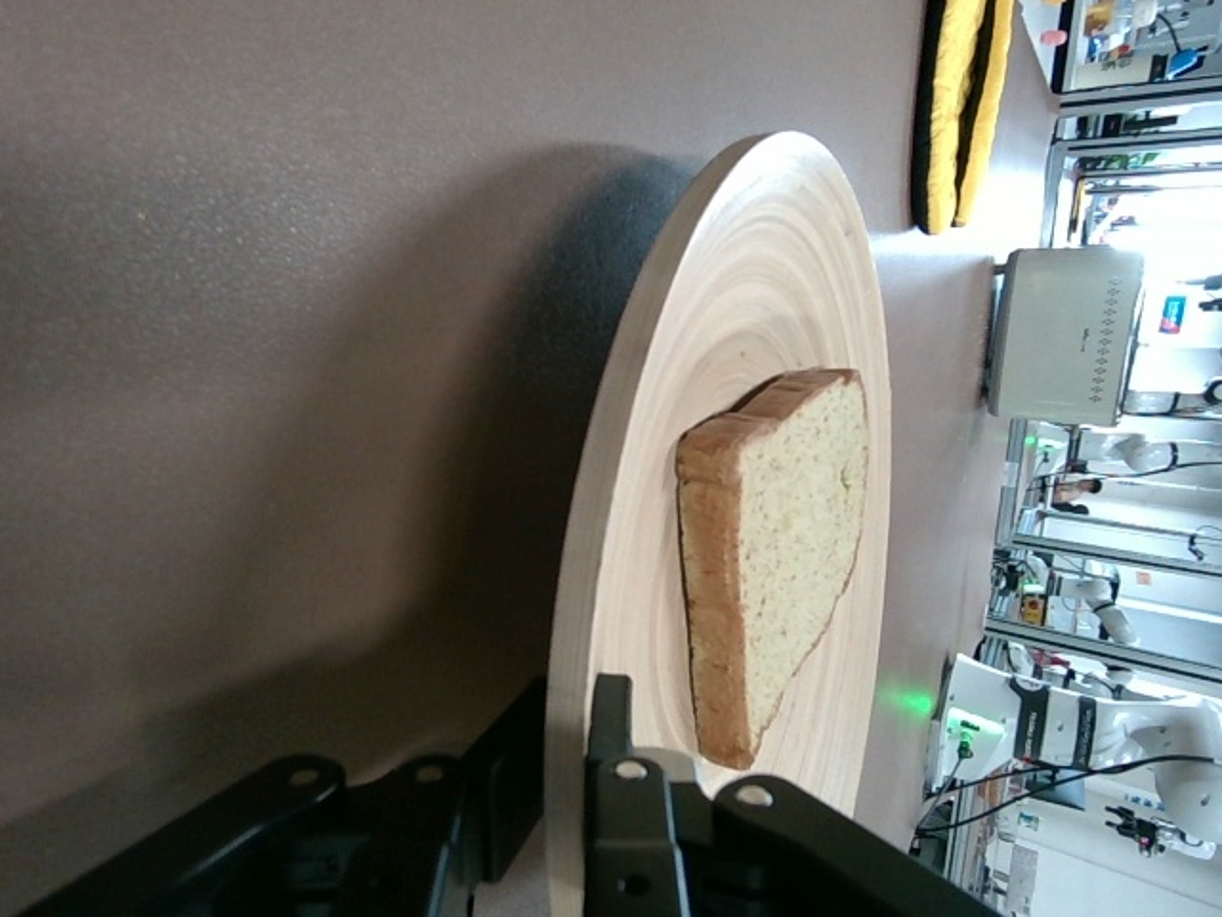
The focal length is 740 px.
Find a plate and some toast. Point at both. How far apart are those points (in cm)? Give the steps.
Plate: at (745, 289), depth: about 22.8 cm
Toast: at (774, 554), depth: about 24.5 cm
Difference in the image plane: about 8.5 cm
Depth difference = 24.5 - 22.8 = 1.7 cm
Distance = sqrt(difference in the image plane^2 + depth difference^2) = sqrt(8.5^2 + 1.7^2) = 8.7 cm
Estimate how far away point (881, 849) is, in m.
0.099
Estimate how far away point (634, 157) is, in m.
0.220
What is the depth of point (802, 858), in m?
0.097
